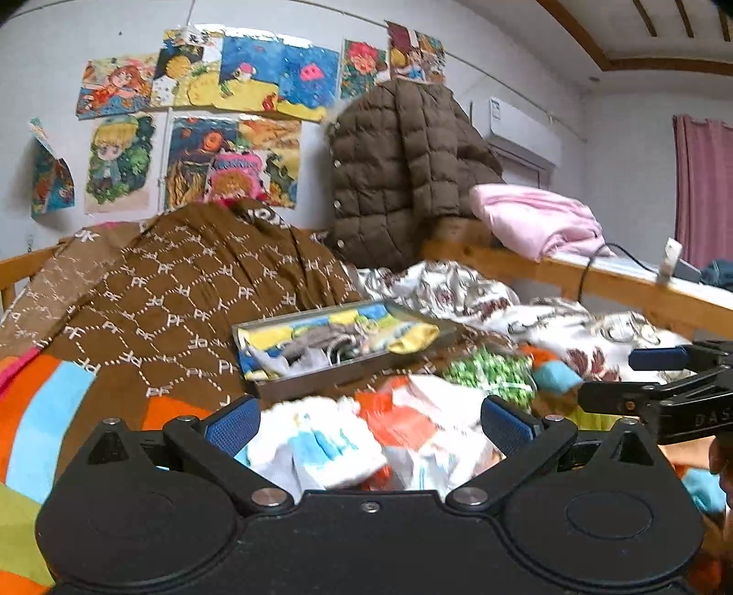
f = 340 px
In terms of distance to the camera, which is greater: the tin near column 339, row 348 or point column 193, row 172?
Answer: point column 193, row 172
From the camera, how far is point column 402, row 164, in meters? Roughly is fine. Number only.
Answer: 1.00
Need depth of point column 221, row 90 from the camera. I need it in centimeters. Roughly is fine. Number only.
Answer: 101
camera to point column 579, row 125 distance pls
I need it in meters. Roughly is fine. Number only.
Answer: 2.40
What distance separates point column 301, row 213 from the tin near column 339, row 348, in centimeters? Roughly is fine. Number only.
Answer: 94
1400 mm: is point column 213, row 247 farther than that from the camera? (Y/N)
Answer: N
